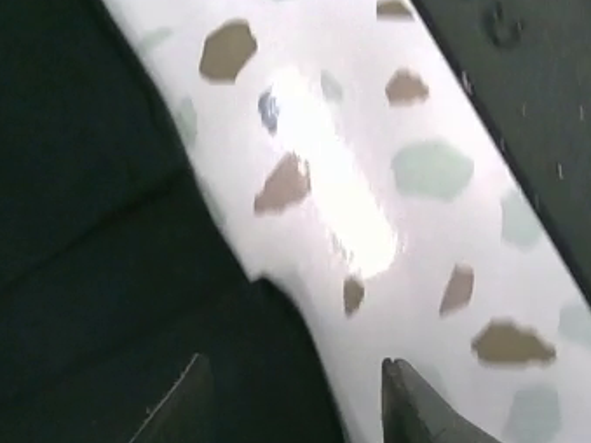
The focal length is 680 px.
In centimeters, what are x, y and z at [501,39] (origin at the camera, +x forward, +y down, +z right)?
(16.7, -4.5, 5.1)

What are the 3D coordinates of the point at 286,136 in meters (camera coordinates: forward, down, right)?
(0.188, -0.023, -0.002)

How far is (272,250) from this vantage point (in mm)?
191

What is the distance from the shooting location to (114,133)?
7.99 inches

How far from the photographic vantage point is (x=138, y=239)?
0.202 metres

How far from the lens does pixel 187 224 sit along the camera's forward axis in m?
0.197

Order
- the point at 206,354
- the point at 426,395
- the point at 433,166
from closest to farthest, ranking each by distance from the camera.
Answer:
the point at 426,395 < the point at 433,166 < the point at 206,354

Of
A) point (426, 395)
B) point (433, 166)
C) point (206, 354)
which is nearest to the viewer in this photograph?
point (426, 395)

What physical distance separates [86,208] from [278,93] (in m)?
0.068

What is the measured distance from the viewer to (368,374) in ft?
0.602

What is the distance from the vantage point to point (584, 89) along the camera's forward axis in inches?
6.33

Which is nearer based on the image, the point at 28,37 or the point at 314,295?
the point at 314,295

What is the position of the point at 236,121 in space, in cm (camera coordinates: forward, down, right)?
(19.3, -2.8, -1.6)

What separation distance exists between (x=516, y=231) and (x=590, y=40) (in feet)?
0.159

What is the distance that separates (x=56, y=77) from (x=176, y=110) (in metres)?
0.040

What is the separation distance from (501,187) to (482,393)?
54mm

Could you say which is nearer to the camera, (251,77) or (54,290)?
(251,77)

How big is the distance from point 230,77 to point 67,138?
0.180ft

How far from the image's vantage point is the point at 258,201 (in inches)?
7.55

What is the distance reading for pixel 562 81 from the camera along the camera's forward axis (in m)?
0.163

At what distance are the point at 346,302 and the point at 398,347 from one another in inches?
0.74

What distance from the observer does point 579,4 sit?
160 millimetres
